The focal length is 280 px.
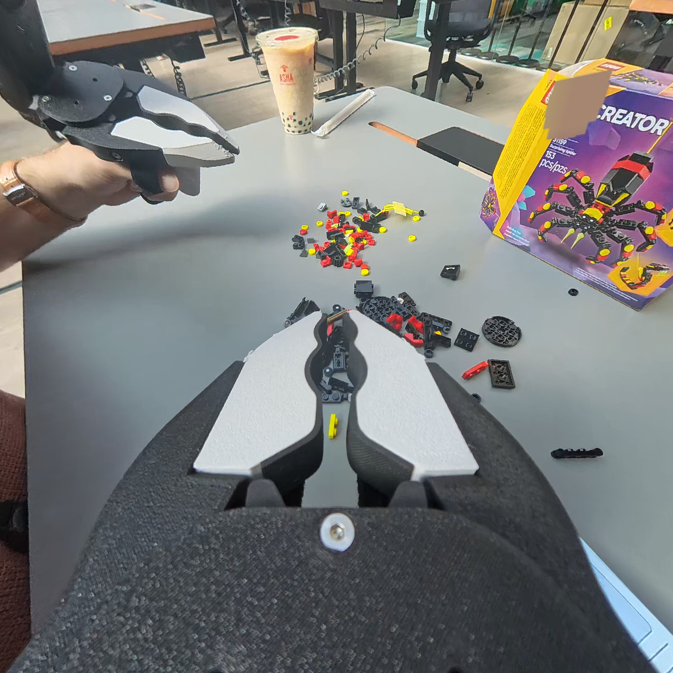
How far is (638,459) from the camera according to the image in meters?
0.191

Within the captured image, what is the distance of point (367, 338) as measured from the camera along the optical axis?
107 mm

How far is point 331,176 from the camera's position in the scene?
16.98 inches

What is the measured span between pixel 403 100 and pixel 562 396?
0.679m

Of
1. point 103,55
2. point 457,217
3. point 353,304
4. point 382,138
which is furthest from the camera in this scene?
point 103,55

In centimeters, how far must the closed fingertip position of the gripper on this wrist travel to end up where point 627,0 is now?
454.0

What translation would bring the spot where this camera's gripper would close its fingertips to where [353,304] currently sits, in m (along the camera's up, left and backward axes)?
(0.022, -0.018, -0.139)

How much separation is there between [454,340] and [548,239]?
0.513ft

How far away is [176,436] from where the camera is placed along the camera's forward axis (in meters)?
0.069

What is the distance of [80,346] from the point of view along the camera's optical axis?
267 millimetres

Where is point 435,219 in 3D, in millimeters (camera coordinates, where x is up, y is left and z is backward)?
(148, -126, -358)

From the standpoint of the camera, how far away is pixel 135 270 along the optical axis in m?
0.326

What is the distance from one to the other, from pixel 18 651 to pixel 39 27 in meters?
0.401

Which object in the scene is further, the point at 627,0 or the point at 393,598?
the point at 627,0

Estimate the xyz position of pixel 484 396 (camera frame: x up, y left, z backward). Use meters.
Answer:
(-0.047, -0.117, -0.222)

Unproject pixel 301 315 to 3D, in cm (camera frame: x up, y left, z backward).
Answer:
(2.0, 3.5, -27.7)

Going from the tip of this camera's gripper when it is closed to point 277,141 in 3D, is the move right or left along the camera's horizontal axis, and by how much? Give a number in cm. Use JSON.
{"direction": "left", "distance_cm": 10.7}

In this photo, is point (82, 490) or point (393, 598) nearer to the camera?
point (393, 598)

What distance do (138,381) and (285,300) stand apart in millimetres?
148

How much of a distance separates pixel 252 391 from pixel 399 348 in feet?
0.171

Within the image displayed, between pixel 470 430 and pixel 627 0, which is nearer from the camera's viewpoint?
pixel 470 430

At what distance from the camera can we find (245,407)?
0.077 meters

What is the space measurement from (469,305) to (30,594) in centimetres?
37.6

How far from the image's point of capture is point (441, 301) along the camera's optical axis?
0.279 meters

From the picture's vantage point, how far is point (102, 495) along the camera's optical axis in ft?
0.637

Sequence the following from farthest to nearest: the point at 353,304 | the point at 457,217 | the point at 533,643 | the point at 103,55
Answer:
the point at 103,55 → the point at 457,217 → the point at 353,304 → the point at 533,643

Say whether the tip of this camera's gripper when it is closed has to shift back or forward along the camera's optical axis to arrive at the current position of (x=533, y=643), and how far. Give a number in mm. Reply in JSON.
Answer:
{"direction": "back", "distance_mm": 105}
